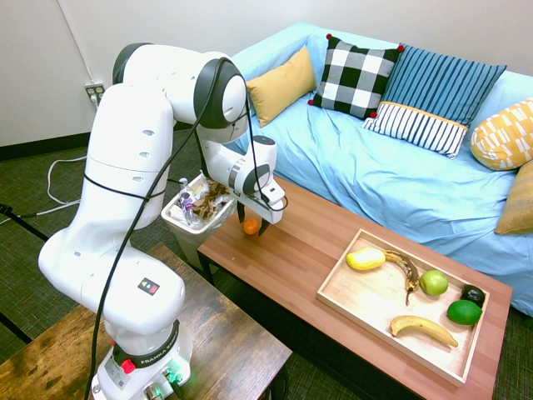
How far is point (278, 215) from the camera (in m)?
1.038
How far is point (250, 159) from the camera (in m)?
0.899
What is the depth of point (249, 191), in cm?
89.0
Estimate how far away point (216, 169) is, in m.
0.902
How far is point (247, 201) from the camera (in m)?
1.087
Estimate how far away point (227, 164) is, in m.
0.896
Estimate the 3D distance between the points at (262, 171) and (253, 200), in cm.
19.2
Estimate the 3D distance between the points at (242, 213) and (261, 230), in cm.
9.2
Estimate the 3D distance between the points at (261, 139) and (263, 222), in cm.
28.7
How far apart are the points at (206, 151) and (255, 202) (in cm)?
28.3
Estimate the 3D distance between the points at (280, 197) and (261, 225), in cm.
14.3
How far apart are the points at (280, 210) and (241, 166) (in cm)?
21.8
